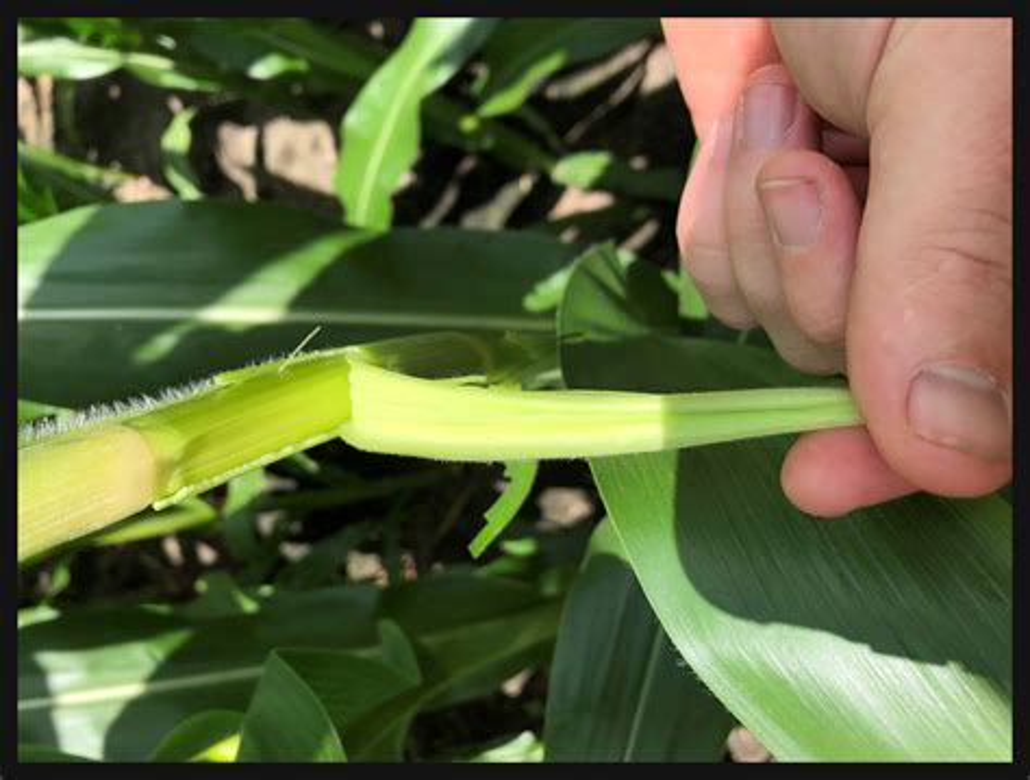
### Which of the two, the green leaf blade located at 796,576 or the corn leaf located at 244,292, is further from the camera?
the corn leaf

### Compute the depth of the point at 33,272 in camera coordinates. (Unit: cm)
39.8 cm

### What's the range from the camera to the split leaf sheath located at 377,424, in cm?
23.3 cm

### Distance of the point at 589,583 from the lens, in cm?
37.6 cm

### What depth does the camera see the point at 928,38 at, in cm?
24.1 cm

